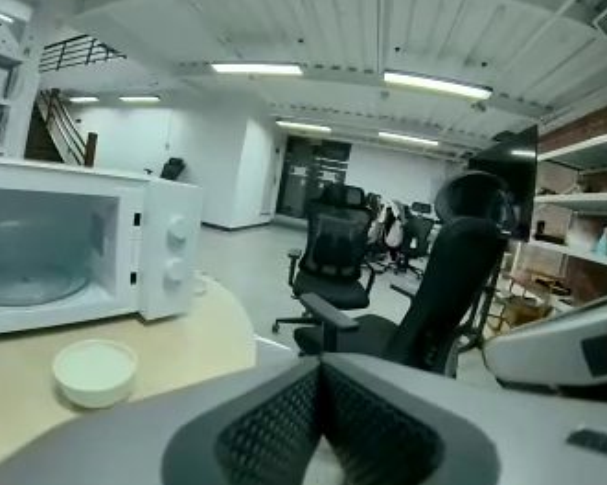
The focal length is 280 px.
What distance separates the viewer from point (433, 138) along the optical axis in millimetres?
4537

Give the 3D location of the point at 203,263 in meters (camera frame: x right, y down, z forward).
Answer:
(-1.203, 0.265, 3.270)

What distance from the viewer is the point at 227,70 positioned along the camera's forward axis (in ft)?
10.513

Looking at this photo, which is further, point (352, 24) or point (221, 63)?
point (221, 63)

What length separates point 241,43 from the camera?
3.191 m

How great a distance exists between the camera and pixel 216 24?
8.990ft

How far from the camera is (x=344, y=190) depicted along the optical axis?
2.147m

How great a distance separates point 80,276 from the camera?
47.4 centimetres

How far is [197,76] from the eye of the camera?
3.985 meters

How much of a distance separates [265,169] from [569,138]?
511.8cm

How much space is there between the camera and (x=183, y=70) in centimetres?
394.2

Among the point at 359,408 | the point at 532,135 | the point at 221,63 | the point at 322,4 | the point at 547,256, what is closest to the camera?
the point at 359,408

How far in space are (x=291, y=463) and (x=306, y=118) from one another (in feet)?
17.860

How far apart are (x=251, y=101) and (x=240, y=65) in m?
1.749

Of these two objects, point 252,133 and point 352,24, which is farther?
point 252,133

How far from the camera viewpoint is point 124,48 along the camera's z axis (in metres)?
2.984

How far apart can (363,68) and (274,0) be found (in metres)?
1.688

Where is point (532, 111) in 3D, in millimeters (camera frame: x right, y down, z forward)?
(3253, -1815, 2966)

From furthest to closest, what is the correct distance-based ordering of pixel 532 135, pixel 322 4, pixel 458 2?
pixel 322 4
pixel 458 2
pixel 532 135

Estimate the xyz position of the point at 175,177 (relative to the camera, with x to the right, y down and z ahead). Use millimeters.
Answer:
(-2544, -1258, 5173)

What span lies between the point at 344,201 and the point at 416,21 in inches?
77.74

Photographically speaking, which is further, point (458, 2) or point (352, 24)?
point (352, 24)

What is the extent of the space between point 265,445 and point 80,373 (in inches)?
12.87
